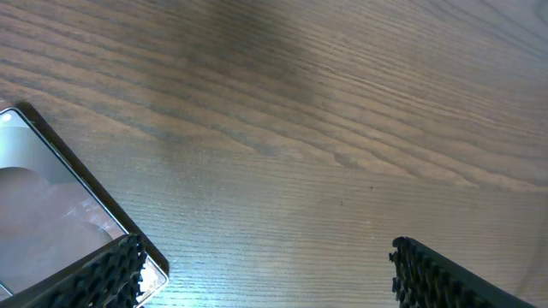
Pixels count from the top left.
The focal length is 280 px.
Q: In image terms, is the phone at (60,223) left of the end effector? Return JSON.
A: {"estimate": true}
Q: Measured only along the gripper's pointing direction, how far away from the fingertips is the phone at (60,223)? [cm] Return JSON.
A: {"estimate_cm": 8.0}
